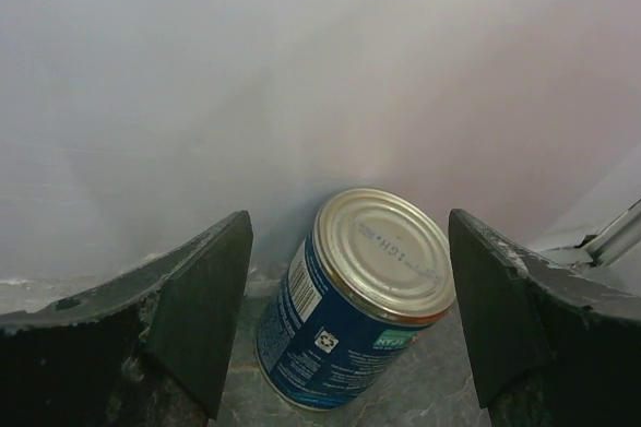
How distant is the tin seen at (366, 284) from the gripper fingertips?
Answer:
Close to 62 mm.
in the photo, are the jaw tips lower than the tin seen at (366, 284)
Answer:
No.
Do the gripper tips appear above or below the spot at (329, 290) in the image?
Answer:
In the image, the gripper tips are above the spot at (329, 290).
